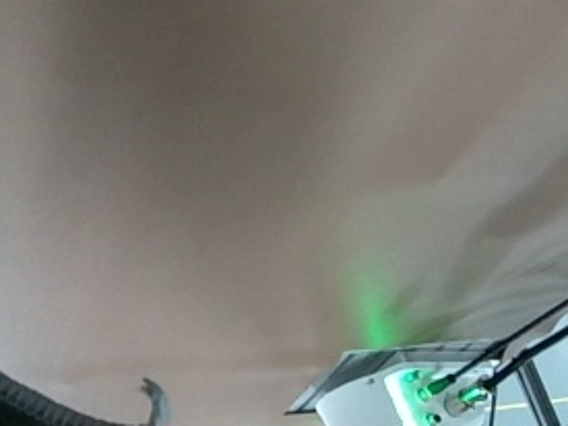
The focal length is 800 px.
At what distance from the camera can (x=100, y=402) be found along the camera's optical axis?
2.764 feet

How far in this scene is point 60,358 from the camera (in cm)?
72.5

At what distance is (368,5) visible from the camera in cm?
43.5

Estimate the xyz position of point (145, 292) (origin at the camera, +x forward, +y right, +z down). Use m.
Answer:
(0.651, -0.115, 0.066)

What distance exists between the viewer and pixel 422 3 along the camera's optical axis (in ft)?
1.461

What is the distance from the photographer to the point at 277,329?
2.575ft

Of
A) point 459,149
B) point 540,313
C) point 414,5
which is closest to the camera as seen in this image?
point 414,5

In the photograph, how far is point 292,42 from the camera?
1.454 feet

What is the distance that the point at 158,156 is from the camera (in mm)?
501

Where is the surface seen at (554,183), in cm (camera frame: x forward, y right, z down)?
(66.3, 21.3, -2.4)

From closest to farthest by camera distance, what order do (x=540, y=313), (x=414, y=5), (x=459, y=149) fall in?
1. (x=414, y=5)
2. (x=459, y=149)
3. (x=540, y=313)

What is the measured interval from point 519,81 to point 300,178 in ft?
0.507

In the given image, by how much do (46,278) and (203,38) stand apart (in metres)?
0.261

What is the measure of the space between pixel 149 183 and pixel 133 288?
149 millimetres

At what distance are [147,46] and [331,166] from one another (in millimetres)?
185

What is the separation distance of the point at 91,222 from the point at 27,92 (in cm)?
14.2

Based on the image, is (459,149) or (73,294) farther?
(73,294)

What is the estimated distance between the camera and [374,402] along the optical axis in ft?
3.110

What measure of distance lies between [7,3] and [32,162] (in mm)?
127

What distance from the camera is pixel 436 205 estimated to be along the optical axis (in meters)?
0.644

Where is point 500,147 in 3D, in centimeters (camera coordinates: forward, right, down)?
(59.4, 15.4, -4.7)

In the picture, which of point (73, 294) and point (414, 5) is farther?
point (73, 294)
